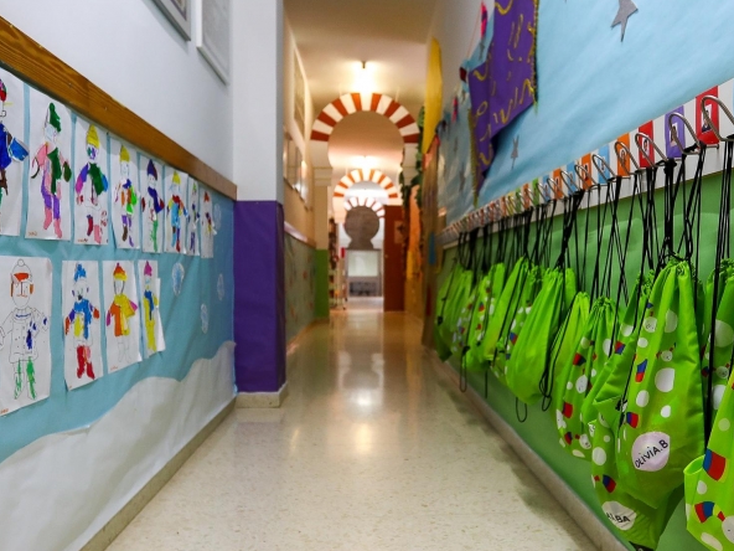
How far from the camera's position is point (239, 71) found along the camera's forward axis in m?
3.57

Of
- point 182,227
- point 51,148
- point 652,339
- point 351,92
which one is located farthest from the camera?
point 351,92

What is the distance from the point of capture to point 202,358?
2904mm

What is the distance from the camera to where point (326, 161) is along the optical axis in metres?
9.43

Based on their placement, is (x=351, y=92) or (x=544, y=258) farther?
(x=351, y=92)

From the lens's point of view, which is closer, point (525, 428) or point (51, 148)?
point (51, 148)

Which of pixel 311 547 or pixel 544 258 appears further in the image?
pixel 544 258

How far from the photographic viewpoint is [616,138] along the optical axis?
5.01 ft

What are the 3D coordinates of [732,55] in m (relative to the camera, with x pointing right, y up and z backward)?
(0.67, 0.41, -1.08)

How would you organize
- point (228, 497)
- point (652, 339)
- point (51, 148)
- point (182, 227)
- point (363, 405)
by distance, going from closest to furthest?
point (652, 339)
point (51, 148)
point (228, 497)
point (182, 227)
point (363, 405)

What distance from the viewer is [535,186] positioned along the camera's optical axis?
2187mm

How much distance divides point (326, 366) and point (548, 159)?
3.25 meters

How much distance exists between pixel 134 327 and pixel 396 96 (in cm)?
739

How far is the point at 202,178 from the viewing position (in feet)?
9.35

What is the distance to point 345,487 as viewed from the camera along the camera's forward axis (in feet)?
7.23

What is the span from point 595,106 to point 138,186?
1.48 m

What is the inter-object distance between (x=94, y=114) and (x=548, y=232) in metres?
1.48

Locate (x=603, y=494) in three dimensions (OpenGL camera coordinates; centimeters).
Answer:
(49, -46, -125)

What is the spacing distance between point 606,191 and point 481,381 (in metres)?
2.00

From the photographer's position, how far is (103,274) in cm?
182

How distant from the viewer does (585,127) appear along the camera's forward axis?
1.82 meters

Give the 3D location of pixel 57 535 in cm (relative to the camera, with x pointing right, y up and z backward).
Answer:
(-73, -61, -150)

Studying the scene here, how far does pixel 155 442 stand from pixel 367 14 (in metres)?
4.88
